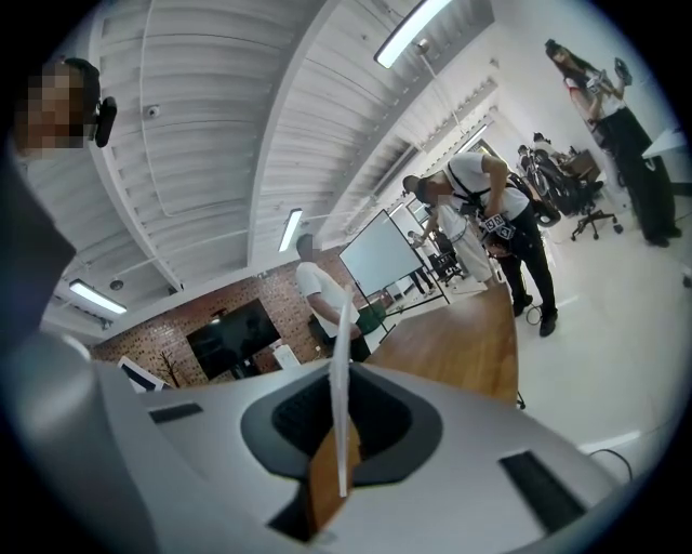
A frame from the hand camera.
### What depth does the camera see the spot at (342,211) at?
roughly 4053 millimetres

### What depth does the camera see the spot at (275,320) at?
roughly 3079 millimetres

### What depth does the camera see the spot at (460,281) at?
roughly 2743 millimetres

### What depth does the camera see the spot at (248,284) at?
roughly 3100 millimetres

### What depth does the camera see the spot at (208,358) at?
roughly 1682 millimetres

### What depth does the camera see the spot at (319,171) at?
roughly 2385 millimetres

